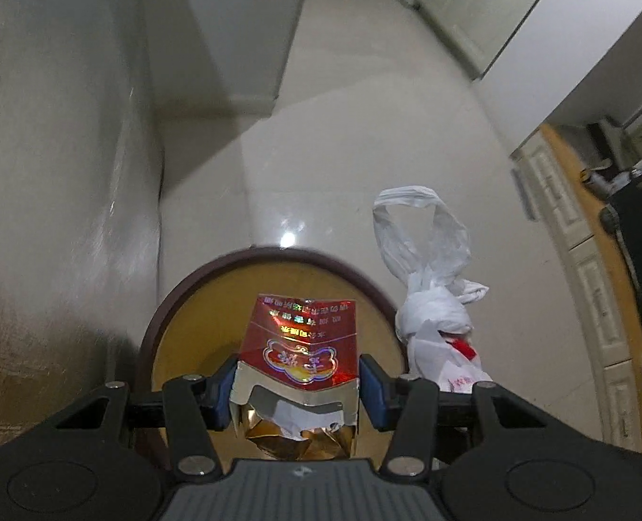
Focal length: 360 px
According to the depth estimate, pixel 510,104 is 133.1 centimeters from the camera.
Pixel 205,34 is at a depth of 74.3 centimeters.
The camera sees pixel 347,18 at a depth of 152.2 centimeters.
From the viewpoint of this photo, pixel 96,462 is 5.0 centimeters away.
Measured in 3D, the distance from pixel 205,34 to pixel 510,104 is 129.1 centimeters.
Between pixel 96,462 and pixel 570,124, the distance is 175.1 centimeters.
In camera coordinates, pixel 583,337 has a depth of 108.8 centimeters.
